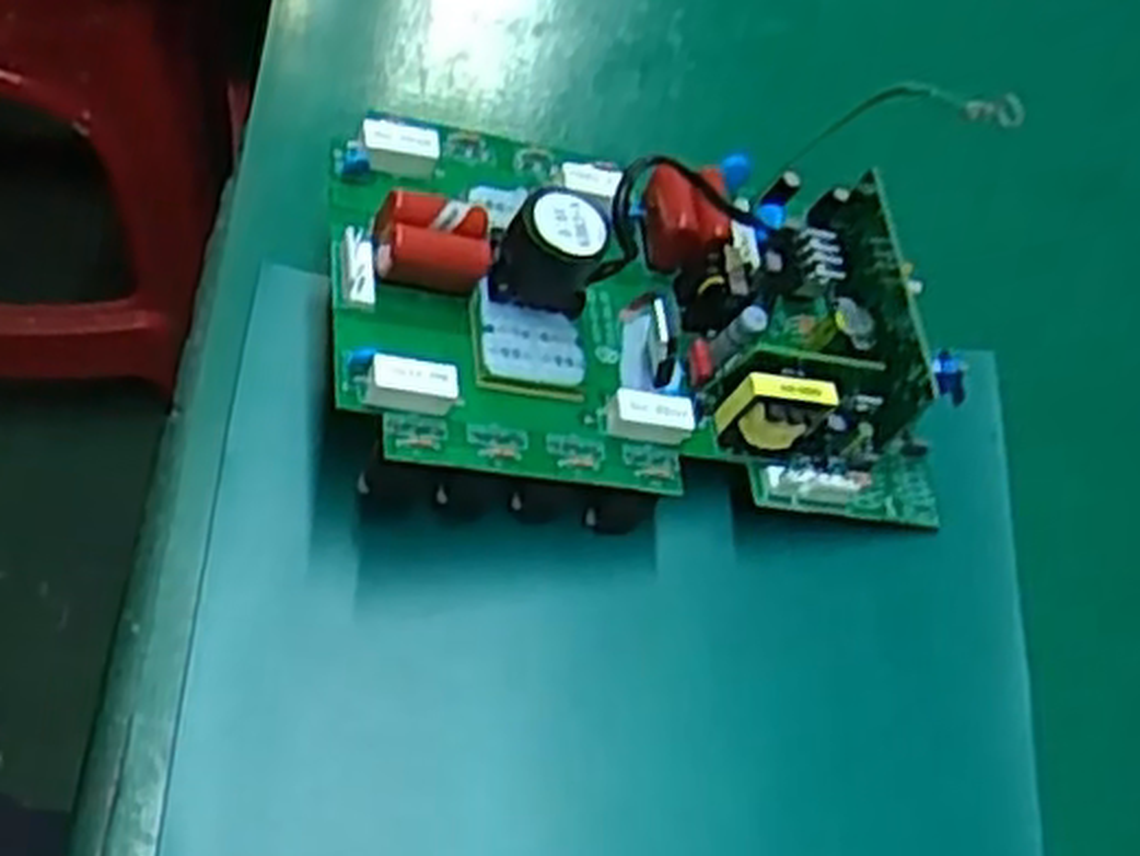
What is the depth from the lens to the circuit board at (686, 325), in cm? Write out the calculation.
Edges: (327, 297), (965, 369)
Physical size parallel to the image plane ~ 18.3 cm
Size in pixels = sqrt((965 - 327)**2 + (369 - 297)**2) = 642 px
Focal length ~ 1260 px
Depth = focal length * physical size / size in pixels = 1260 * 18.3 / 642 = 35.9 cm
